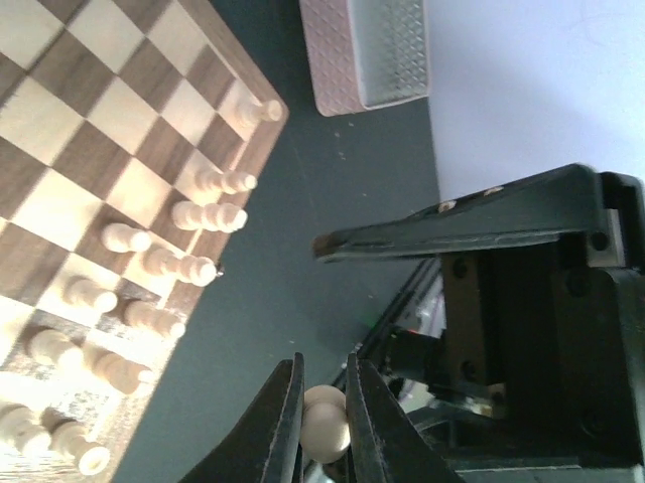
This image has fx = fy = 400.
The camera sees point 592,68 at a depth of 0.52 meters.
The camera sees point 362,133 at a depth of 0.46 meters.
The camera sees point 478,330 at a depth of 0.15 meters.
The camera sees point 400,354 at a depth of 0.51 meters.
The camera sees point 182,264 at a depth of 0.21 meters.
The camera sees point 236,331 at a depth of 0.32 meters.
